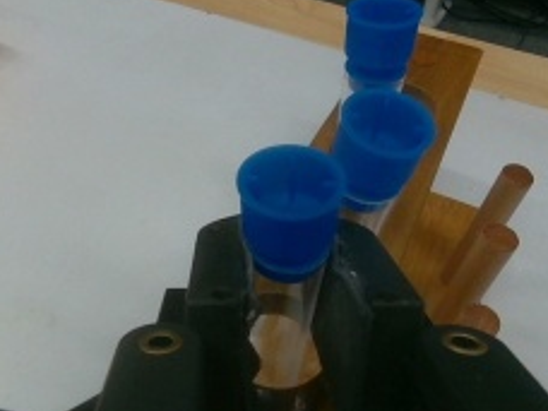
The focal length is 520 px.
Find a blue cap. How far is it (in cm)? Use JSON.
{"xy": [289, 174], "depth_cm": 7.8}
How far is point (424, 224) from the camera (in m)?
0.22
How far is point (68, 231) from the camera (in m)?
0.24
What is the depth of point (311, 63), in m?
0.32
